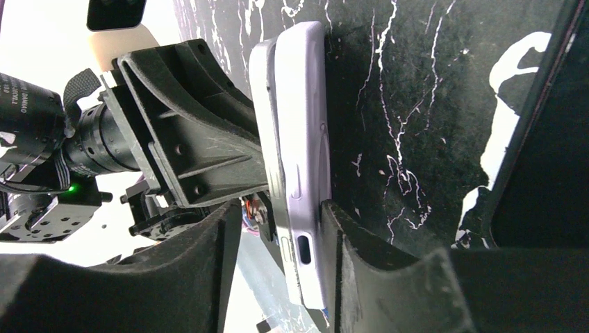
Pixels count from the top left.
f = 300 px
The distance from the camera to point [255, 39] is 25 cm.
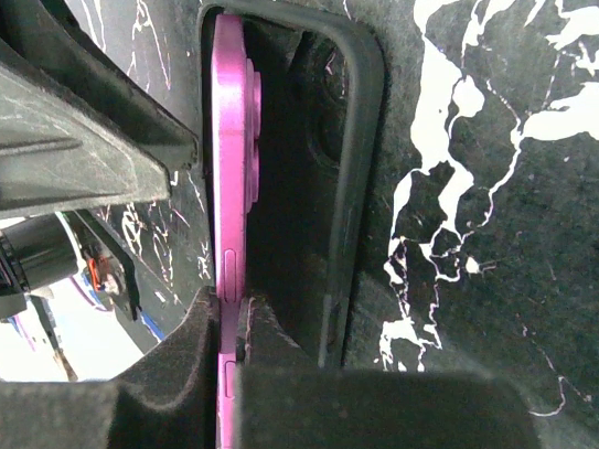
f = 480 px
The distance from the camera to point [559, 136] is 10 cm.
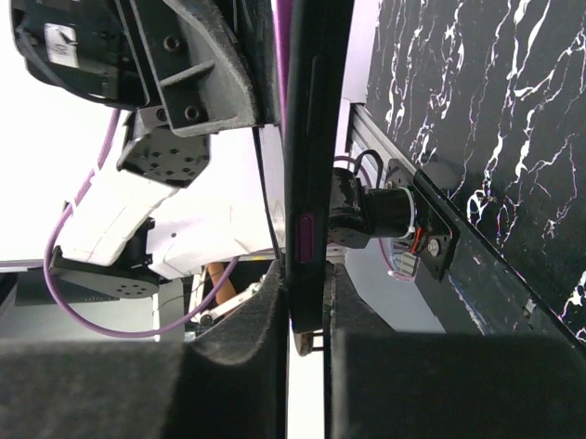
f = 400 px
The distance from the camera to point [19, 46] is 24 cm.
